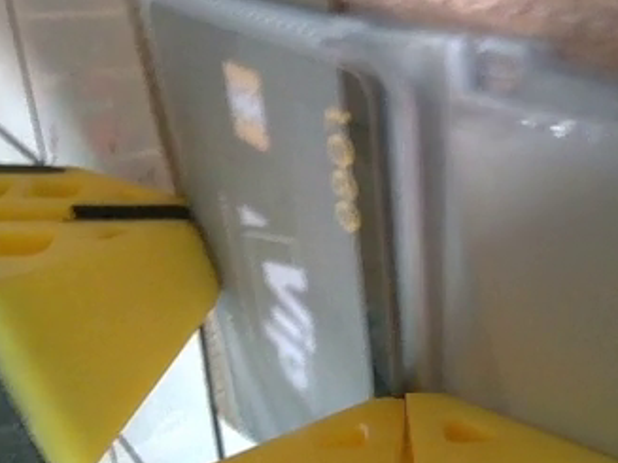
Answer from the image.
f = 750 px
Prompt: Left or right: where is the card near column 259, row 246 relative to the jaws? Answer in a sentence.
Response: Relative to the end effector, the card near column 259, row 246 falls on the left.

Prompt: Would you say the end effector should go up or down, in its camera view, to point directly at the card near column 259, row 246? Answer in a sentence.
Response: To aim directly at the card near column 259, row 246, the end effector must shift, in its own camera frame, up.

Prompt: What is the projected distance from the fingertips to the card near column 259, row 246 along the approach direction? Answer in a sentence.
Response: Moving straight along its axis, the tool tip reaches the level of the card near column 259, row 246 after 27 mm.

